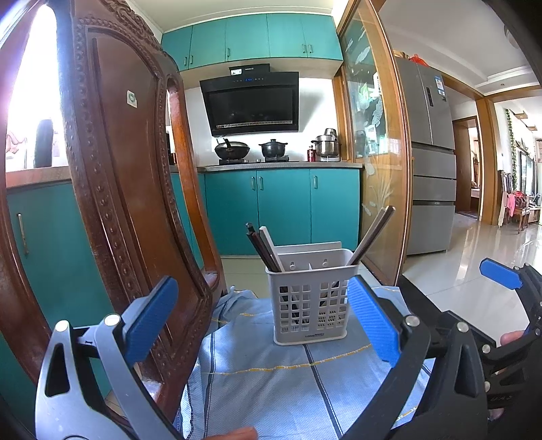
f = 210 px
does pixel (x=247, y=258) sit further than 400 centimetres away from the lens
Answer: no
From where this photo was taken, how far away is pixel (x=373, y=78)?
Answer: 108 centimetres
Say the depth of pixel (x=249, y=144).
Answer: 200 centimetres
